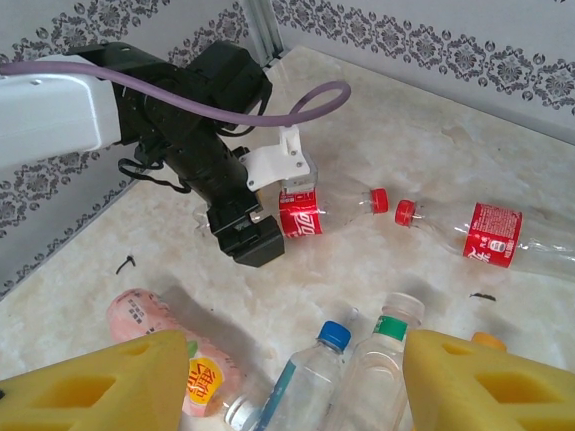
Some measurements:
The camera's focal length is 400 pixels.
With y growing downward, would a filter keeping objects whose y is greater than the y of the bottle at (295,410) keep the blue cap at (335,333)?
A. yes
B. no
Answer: B
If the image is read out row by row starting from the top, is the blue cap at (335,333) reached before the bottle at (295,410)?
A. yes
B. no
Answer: A
